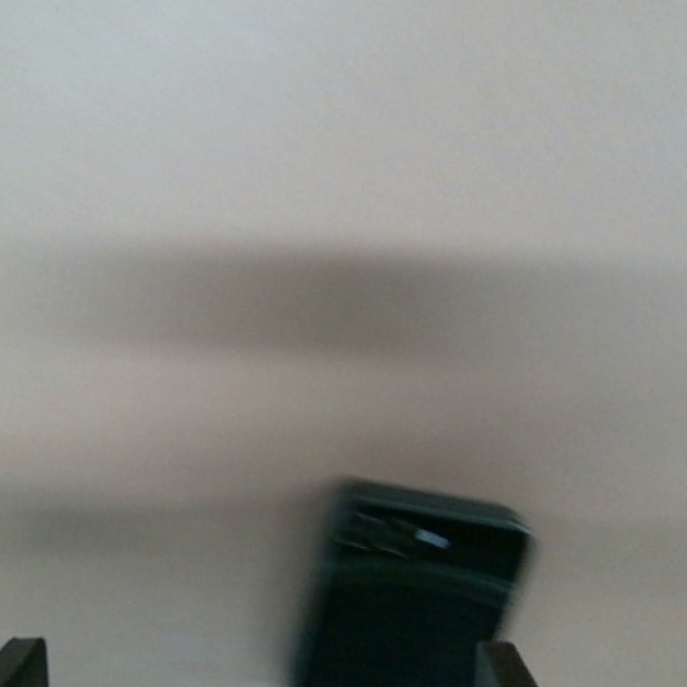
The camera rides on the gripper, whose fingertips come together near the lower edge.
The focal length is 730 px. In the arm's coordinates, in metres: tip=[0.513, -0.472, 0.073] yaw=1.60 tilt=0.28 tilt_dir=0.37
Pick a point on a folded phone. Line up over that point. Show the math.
Folded phone: pixel (412, 599)
Going straight down, the gripper lands at: (252, 470)
Offset right in the picture: about 0.052 m
Offset up in the picture: about -0.039 m
Picture right, in the arm's axes = (cos(yaw), sin(yaw)) = (cos(1.60), sin(1.60)) = (-0.029, 1.000)
Picture up, in the arm's axes = (-sin(yaw), cos(yaw)) = (-1.000, -0.029)
Move = offset right * picture right + offset up * picture up = 0.052 * (-0.029, 1.000) + (-0.039) * (-1.000, -0.029) = (0.037, 0.053) m
New position = tip + move = (0.513, -0.472) + (0.037, 0.053) = (0.550, -0.419) m
Distance to move = sqrt(0.037^2 + 0.053^2) = 0.065 m
Lined up already (within 0.02 m)? 0.065 >= 0.02, so no
